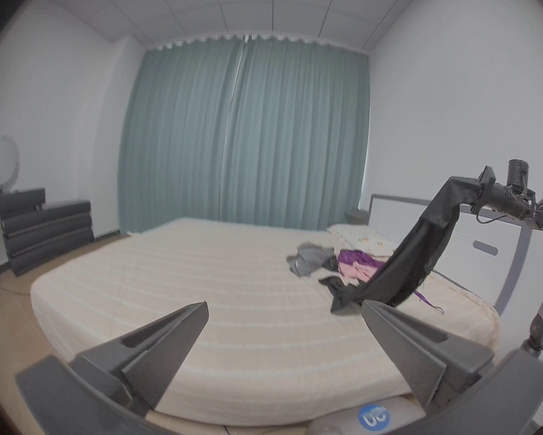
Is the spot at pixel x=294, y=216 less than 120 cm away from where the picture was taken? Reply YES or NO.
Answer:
NO.
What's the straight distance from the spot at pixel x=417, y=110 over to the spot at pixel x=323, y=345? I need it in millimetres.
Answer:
Approximately 1703 mm.
